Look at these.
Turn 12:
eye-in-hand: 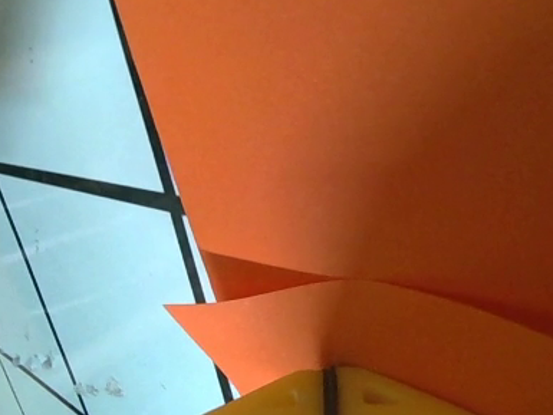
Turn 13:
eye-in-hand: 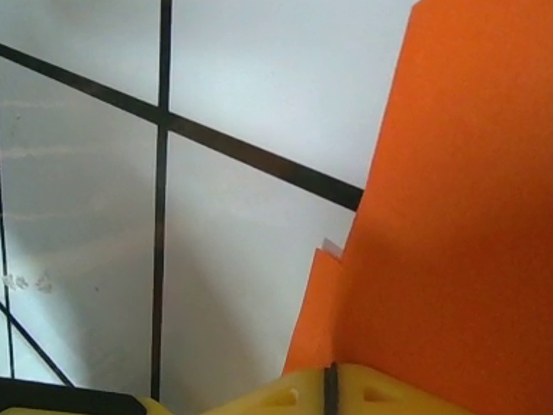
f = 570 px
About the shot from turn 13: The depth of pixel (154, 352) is 144 millimetres.
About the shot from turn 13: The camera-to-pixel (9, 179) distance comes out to 196 millimetres.
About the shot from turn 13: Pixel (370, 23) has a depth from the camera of 79 millimetres.
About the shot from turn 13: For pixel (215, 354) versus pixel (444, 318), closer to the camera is pixel (444, 318).
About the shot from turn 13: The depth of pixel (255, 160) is 103 millimetres.
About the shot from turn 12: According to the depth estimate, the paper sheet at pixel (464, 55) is 57 millimetres from the camera.
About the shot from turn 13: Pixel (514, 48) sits 59 millimetres from the camera.
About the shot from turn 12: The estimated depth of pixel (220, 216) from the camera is 101 millimetres.
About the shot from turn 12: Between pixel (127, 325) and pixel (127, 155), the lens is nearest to pixel (127, 155).
